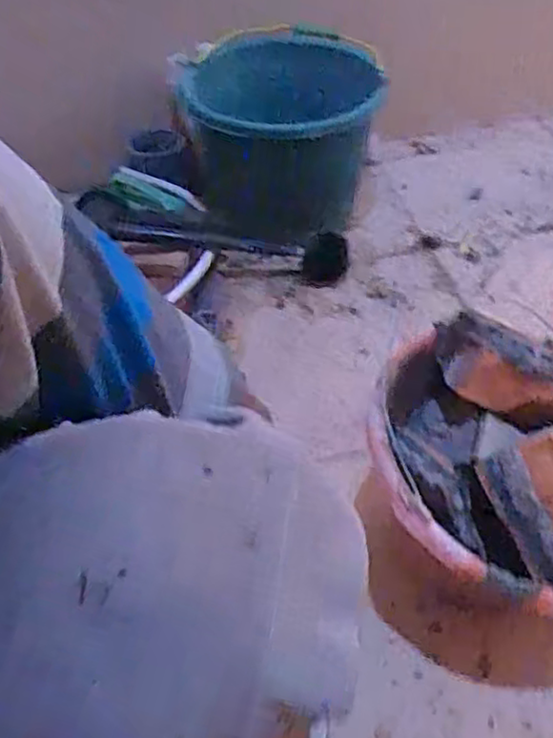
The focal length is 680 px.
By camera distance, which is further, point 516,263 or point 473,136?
point 473,136

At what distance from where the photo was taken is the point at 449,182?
43.05 inches

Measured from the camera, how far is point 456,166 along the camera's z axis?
1116mm

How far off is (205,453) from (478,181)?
0.985m

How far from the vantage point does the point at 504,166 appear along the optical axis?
109.8 centimetres

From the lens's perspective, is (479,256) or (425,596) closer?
(425,596)

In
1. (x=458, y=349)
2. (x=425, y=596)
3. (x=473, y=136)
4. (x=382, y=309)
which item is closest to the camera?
(x=458, y=349)

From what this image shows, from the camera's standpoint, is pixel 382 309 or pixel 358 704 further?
pixel 382 309

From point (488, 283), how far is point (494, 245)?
0.124 metres

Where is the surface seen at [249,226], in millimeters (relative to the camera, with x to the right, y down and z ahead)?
(-40, -212, 1001)

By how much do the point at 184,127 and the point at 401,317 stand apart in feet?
1.360

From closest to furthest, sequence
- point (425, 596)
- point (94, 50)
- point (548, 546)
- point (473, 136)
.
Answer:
point (548, 546) → point (425, 596) → point (94, 50) → point (473, 136)

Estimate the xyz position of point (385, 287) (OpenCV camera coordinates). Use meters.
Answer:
(0.147, -0.111, 0.908)

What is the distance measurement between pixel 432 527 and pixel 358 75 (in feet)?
2.234

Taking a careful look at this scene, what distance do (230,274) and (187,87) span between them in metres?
0.265

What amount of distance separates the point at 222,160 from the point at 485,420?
23.03 inches

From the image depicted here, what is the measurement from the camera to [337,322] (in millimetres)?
911

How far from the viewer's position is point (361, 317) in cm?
90.3

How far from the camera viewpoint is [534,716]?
0.566 m

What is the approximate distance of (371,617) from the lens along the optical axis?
624 millimetres

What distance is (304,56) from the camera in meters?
0.962

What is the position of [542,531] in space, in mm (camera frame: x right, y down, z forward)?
(197, 119, 503)

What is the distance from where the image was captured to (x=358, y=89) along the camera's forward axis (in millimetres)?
917
